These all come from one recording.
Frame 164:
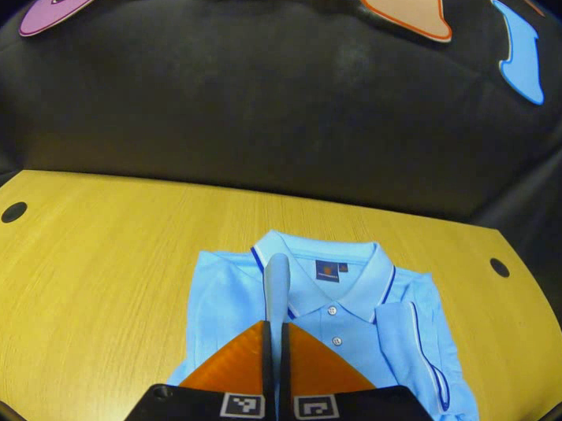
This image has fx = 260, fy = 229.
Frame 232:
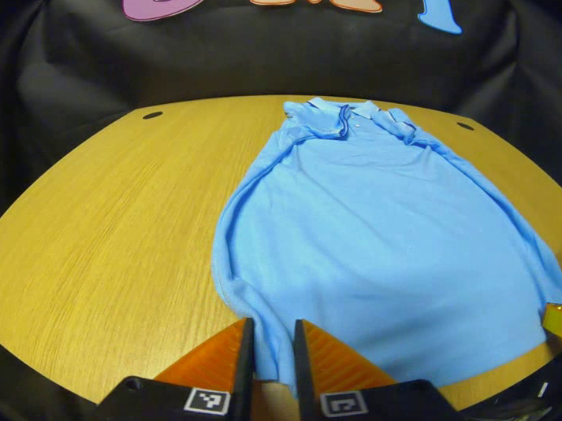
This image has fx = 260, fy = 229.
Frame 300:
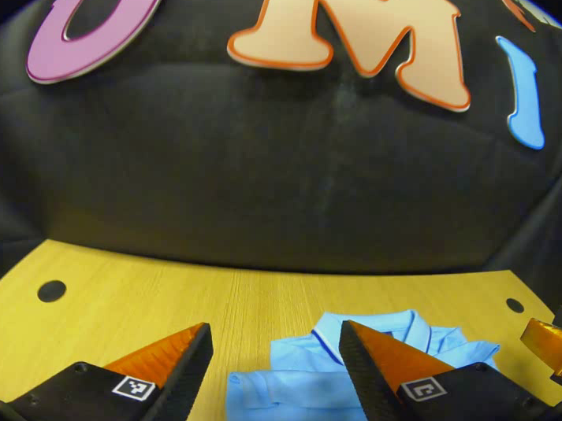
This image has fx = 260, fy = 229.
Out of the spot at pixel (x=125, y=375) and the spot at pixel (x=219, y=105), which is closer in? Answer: spot at pixel (x=125, y=375)
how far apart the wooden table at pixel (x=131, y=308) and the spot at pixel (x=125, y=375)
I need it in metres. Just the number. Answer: 0.236
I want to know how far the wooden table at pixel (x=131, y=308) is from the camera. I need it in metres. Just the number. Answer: 0.247
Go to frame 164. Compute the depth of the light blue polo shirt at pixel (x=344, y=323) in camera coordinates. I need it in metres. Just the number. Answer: 0.193
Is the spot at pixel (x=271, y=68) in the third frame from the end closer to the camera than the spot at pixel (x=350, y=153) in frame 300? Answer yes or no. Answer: Yes
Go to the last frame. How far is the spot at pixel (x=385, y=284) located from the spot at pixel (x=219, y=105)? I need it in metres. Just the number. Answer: 0.368
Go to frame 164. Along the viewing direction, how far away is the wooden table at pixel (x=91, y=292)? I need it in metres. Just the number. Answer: 0.173
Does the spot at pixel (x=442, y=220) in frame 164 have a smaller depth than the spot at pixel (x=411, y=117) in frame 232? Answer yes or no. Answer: Yes
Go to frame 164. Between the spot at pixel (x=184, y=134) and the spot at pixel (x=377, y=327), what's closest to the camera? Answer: spot at pixel (x=377, y=327)
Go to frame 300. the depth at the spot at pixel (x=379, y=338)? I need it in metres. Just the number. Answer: 0.108
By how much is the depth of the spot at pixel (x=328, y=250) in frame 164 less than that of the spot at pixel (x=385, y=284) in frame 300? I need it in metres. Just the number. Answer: 0.089
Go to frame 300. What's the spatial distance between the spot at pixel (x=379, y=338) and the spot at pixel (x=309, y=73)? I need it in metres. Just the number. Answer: 0.287
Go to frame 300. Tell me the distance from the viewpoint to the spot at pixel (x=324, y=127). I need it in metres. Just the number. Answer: 0.275
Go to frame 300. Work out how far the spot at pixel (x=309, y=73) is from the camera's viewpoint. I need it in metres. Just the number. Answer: 0.244
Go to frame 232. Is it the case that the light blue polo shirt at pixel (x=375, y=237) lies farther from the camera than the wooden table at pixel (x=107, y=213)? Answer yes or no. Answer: No
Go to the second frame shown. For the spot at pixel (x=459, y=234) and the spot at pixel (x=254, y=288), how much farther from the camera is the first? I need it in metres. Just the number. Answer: 0.036
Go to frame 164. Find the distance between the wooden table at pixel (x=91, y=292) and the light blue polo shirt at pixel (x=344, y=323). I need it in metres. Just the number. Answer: 0.234
